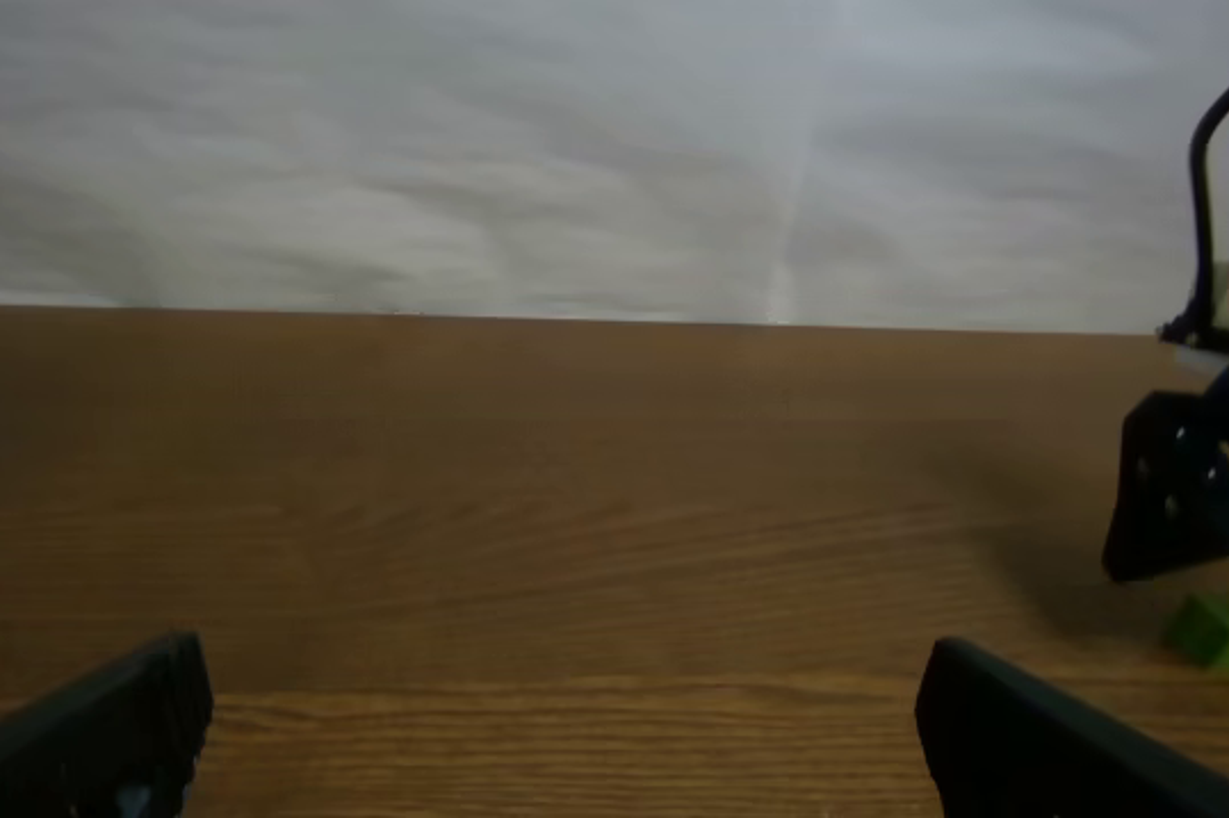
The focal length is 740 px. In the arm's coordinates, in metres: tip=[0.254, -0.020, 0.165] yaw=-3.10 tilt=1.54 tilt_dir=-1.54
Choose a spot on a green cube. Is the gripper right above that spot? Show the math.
Green cube: pixel (1225, 630)
Spot straight below the gripper: below the image
Gap right in the image: about 0.306 m
Gap up in the image: about 0.195 m
Image right, in the arm's axes = (cos(yaw), sin(yaw)) = (cos(-3.10), sin(-3.10)) = (-0.999, -0.042)
Image up, in the arm's axes = (-sin(yaw), cos(yaw)) = (0.042, -0.999)
Move = gap right * image right + gap up * image up = 0.306 * (-0.999, -0.042) + 0.195 * (0.042, -0.999) = (-0.298, -0.208) m
Goal = tip + move = (0.254, -0.020) + (-0.298, -0.208) = (-0.044, -0.228) m
Length of the move = sqrt((-0.298)^2 + (-0.208)^2) = 0.363 m
Lined up (within 0.02 m)? 0.363 >= 0.02, so no
